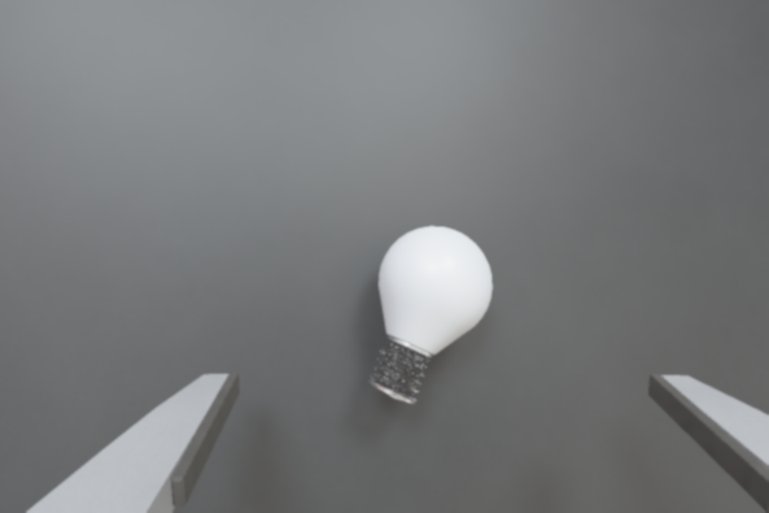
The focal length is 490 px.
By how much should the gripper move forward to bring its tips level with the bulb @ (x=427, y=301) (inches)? 0.4 inches
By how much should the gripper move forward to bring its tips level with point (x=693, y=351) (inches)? 1.9 inches
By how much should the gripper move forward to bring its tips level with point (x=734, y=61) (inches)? 3.5 inches
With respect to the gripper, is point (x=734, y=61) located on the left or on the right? right
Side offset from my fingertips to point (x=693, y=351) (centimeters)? right by 9.0 centimeters
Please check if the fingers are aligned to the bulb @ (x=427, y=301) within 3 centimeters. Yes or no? yes
